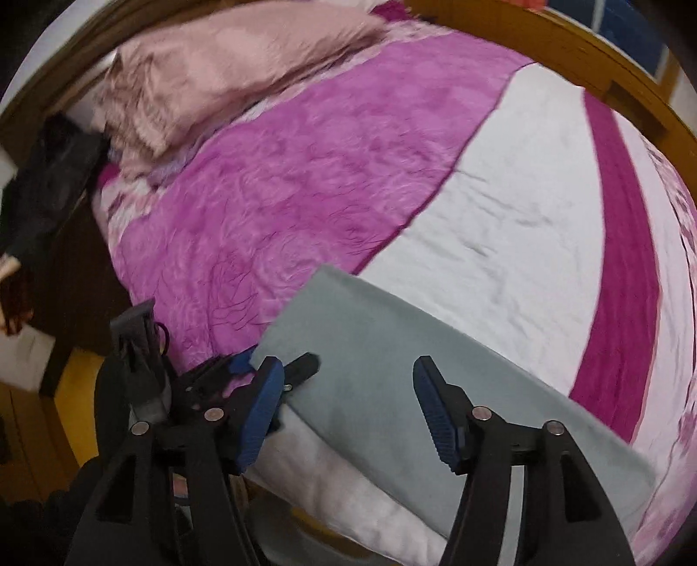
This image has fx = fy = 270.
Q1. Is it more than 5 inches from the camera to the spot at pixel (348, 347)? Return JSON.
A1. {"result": true}

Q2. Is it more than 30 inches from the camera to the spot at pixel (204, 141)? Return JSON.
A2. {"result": false}

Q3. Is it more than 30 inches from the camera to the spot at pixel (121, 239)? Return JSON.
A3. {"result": false}

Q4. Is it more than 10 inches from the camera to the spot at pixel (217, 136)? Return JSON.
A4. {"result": true}

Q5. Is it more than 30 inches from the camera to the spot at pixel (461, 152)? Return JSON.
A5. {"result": false}

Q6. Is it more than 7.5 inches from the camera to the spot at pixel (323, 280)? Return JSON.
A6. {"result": true}

